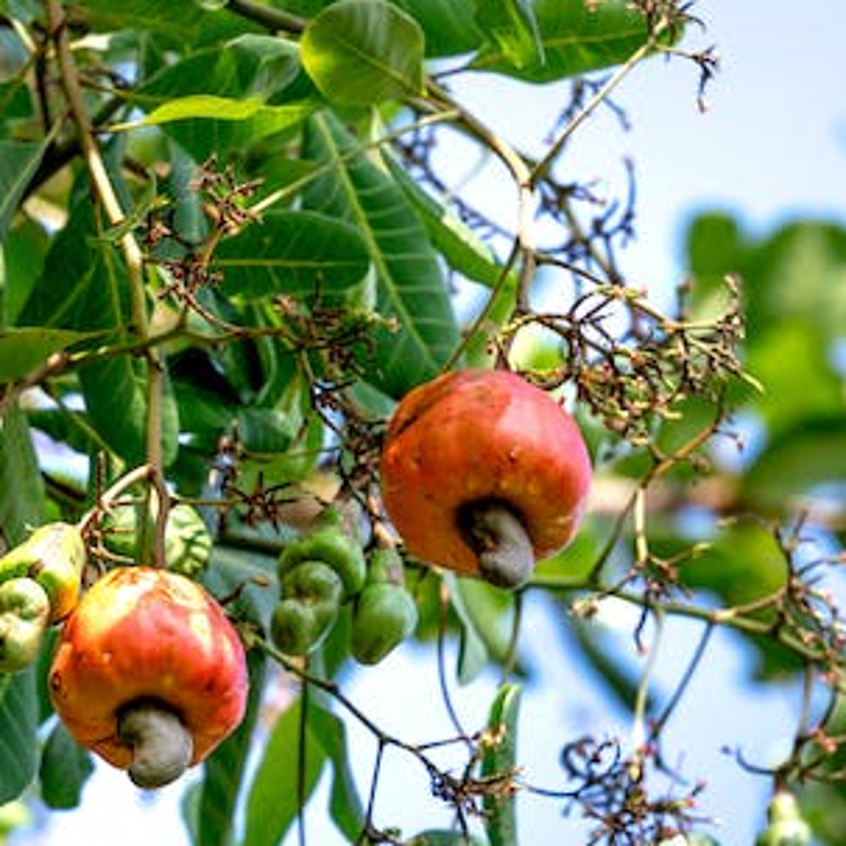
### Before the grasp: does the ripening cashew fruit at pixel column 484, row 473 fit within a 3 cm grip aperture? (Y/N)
N

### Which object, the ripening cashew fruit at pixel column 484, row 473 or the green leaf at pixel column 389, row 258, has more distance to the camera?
the green leaf

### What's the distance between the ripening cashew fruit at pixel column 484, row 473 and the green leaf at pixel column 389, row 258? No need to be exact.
19 cm

